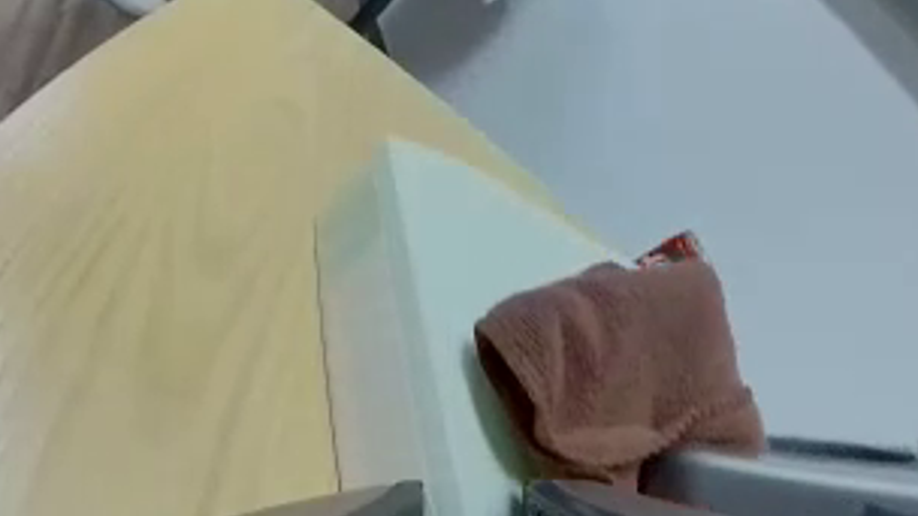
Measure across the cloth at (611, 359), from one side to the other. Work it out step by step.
Physical size ≈ 5.2 cm
Edge pixels: (585, 273), (642, 463)
Size in pixels = √((642 - 585)² + (463 - 273)²) = 198 px
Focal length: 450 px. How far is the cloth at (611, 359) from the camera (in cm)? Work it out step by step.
Depth = focal length · physical size / size in pixels = 450 · 5.2 / 198 = 11.8 cm
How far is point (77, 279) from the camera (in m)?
0.114
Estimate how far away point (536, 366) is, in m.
0.111
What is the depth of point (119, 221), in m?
0.133
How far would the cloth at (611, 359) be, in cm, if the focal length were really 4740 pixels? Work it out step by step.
Depth = focal length · physical size / size in pixels = 4740 · 5.2 / 198 = 124.5 cm
